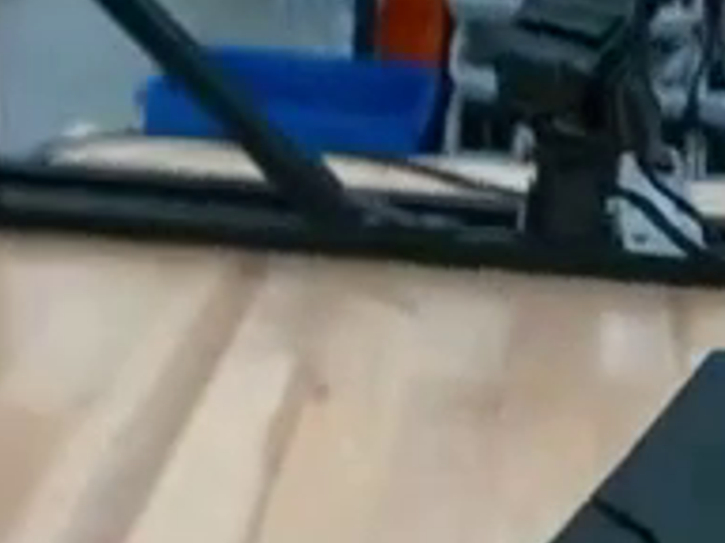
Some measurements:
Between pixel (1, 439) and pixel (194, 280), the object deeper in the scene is pixel (194, 280).
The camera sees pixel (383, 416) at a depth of 23.8 inches.
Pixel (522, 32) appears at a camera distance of 28.2 inches.
